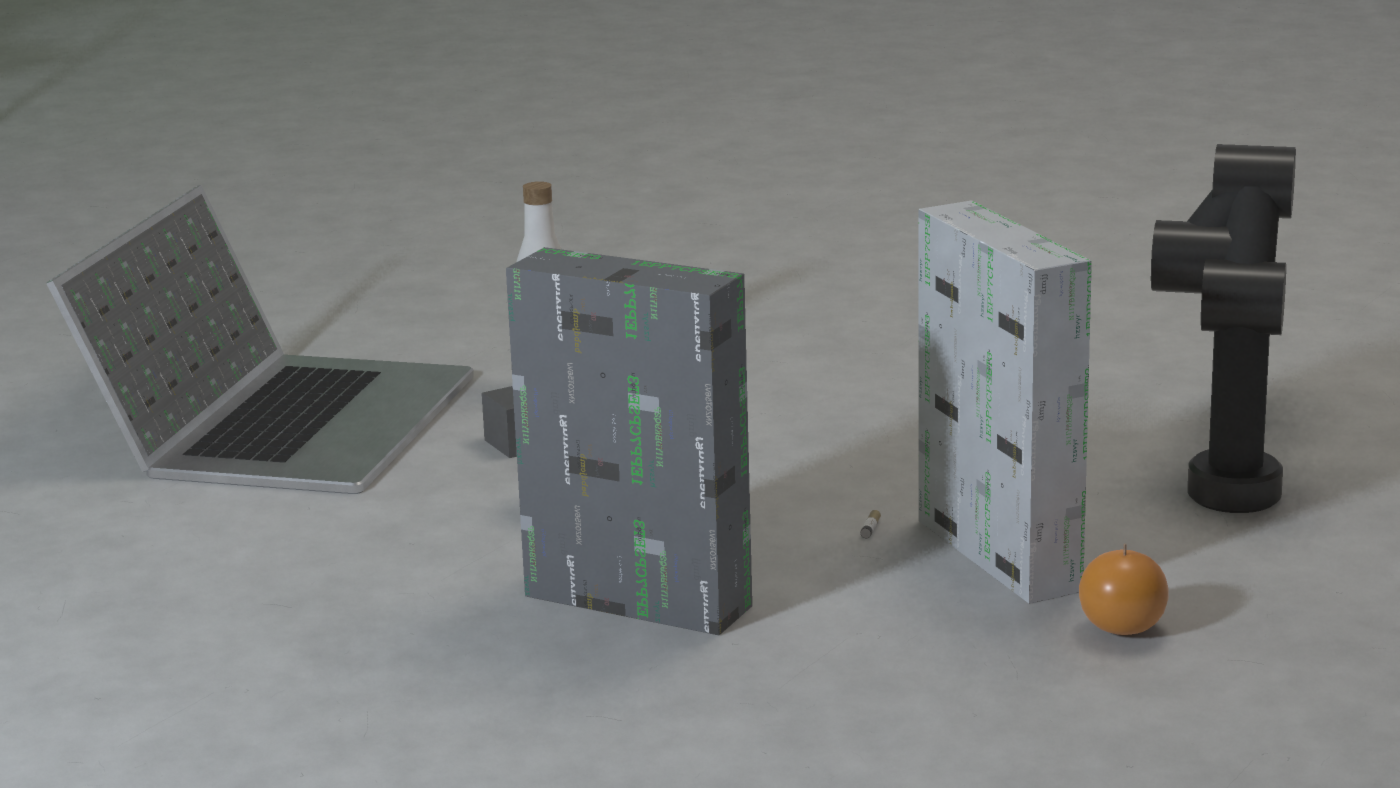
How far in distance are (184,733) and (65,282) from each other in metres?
0.643

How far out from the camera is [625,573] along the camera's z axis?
7.300 feet

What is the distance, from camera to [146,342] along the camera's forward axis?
2.632 metres

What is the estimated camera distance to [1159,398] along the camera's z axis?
269.8 centimetres

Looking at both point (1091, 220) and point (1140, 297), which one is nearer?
point (1140, 297)

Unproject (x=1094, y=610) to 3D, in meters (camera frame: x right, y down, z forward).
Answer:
(0.330, 0.181, 2.157)

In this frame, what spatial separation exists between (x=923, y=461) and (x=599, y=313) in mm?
396

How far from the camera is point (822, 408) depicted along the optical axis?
2.699 m

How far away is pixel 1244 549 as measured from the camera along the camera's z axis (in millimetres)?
2335

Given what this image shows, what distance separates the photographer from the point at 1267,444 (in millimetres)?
2570

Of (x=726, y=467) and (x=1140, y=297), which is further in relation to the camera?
(x=1140, y=297)

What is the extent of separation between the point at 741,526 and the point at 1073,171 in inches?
57.02

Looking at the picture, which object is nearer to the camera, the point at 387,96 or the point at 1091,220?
the point at 1091,220

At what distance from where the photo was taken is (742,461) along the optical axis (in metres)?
2.192

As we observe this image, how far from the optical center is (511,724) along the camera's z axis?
2061mm

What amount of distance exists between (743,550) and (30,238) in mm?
1498

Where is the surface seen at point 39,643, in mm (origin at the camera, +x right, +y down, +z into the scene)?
(-570, 215, 2226)
